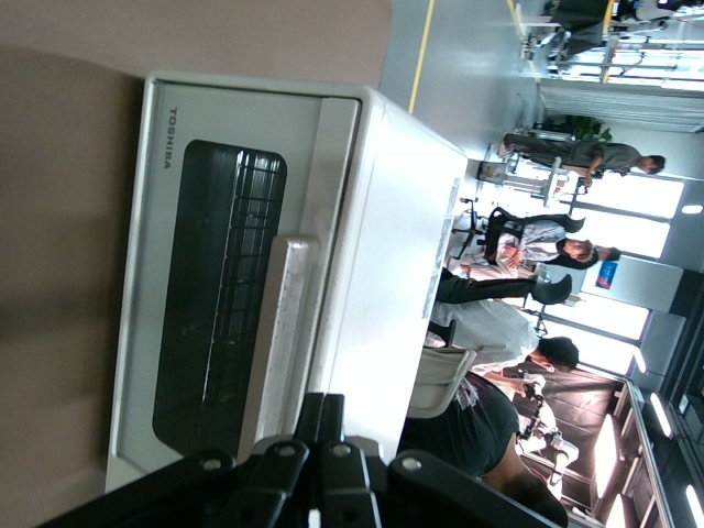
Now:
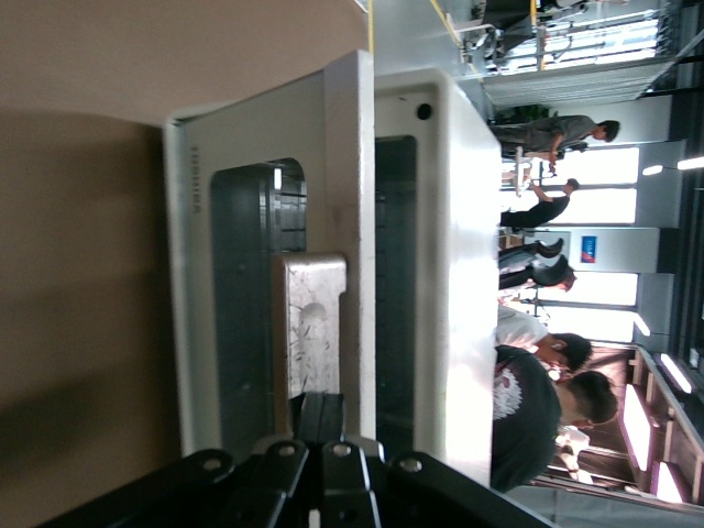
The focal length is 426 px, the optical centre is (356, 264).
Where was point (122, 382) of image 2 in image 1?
[72, 299]
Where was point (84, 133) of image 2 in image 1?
[70, 75]
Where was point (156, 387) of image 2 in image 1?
[105, 310]
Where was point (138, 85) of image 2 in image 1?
[132, 38]
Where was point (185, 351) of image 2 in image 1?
[130, 284]
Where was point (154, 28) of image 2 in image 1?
out of view
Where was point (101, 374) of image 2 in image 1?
[53, 288]
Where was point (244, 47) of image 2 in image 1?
[251, 16]
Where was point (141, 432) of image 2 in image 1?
[83, 346]
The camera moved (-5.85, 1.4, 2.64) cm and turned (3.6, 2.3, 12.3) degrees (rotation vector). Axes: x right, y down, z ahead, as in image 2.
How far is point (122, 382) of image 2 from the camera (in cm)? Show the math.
Match in image 1: (72, 299)
Lens distortion: small
Corrected for the turn = (72, 299) rotated by (-3.6, -2.3, -12.3) degrees = (61, 391)
Shift in x = 61 − 122 = -61 px
Pixels from centre = 61 − 356 = -295 px
Depth = (focal length × move right − pixels from centre × move ahead) / shift = (426 × (-5.85) − (-295) × 2.64) / (-61) = (-2492.1 − (-778.8)) / (-61) = -1713.3 / (-61) = 28.1 cm
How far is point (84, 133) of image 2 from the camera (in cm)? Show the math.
Match in image 1: (70, 75)
Lens distortion: small
Corrected for the turn = (70, 75) rotated by (-3.6, -2.3, -12.3) degrees = (19, 168)
Shift in x = 19 − 84 = -65 px
Pixels from centre = 19 − 356 = -337 px
Depth = (focal length × move right − pixels from centre × move ahead) / shift = (426 × (-5.85) − (-337) × 2.64) / (-65) = (-2492.1 − (-889.68)) / (-65) = -1602.42 / (-65) = 24.7 cm
